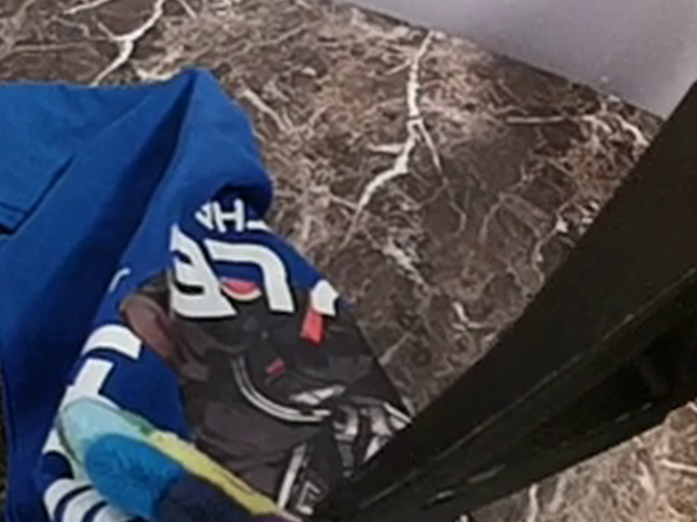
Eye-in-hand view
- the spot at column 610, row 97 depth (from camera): 56.2 cm
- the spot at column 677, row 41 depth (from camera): 58.3 cm
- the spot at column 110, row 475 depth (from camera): 14.7 cm
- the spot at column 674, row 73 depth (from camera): 59.7 cm
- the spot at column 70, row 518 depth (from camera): 15.8 cm
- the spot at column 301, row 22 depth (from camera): 54.7 cm
